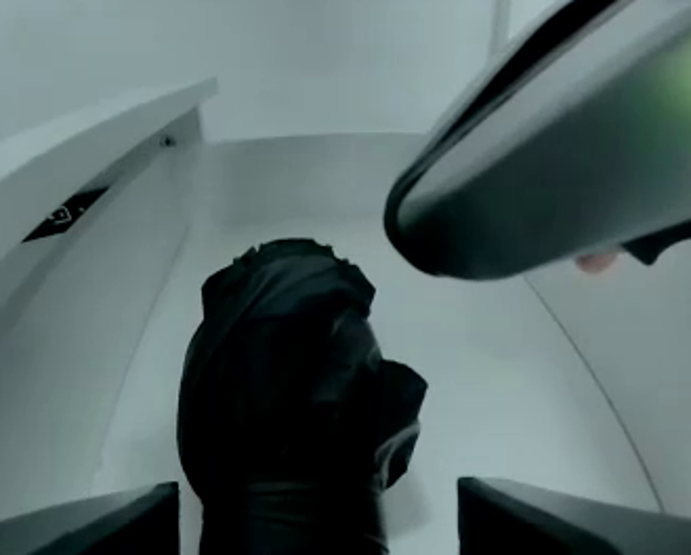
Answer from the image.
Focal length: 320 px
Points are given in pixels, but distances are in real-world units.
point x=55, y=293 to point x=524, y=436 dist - 26.5 centimetres
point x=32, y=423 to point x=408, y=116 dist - 45.0 centimetres
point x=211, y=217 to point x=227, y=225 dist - 1.9 centimetres
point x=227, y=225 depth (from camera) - 31.0 centimetres
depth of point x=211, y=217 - 30.6 centimetres
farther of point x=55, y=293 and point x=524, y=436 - point x=524, y=436
